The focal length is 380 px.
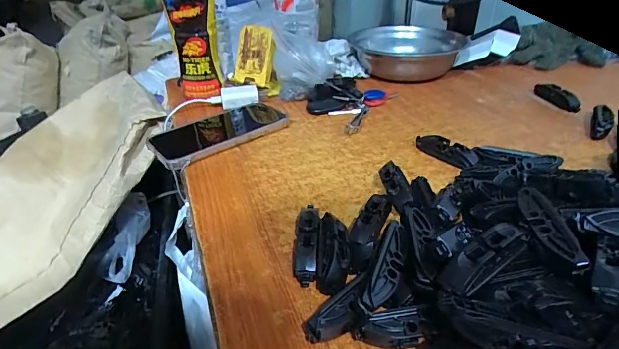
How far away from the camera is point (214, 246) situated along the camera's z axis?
313 mm

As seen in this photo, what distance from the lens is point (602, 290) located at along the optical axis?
7.62 inches

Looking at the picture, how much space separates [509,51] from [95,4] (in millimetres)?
1774

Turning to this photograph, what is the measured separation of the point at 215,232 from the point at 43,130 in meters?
0.612

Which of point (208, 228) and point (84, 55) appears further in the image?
point (84, 55)

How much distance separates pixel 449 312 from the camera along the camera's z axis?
0.668 feet

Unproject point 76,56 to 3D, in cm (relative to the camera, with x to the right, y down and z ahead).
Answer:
(-79.8, -40.2, 128.7)

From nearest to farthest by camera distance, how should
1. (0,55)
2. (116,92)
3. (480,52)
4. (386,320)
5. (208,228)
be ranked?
1. (386,320)
2. (208,228)
3. (480,52)
4. (116,92)
5. (0,55)

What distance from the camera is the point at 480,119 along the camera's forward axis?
1.628 feet

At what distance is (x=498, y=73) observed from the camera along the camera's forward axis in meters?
0.636

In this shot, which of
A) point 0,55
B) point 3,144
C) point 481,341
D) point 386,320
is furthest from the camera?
point 0,55

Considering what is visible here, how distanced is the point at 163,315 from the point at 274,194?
1.527 ft

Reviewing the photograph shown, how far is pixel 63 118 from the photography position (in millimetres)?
764

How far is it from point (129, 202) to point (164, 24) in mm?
786

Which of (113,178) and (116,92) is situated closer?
(113,178)

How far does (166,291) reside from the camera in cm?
70.0

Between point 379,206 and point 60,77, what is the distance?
1440 mm

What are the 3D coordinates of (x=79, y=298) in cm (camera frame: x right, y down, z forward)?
(-41.7, 22.4, 68.4)

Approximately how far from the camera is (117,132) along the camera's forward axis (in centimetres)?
71.5

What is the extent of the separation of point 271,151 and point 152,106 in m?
0.384

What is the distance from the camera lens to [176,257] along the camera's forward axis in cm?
70.4

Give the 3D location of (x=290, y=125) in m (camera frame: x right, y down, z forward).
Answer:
(-0.025, -0.066, 0.502)

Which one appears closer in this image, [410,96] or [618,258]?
[618,258]
